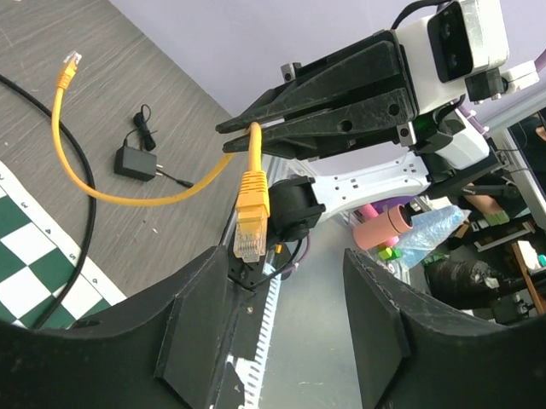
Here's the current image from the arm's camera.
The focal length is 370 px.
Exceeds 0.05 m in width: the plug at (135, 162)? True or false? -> False.
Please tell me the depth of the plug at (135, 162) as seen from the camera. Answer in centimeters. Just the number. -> 50.4
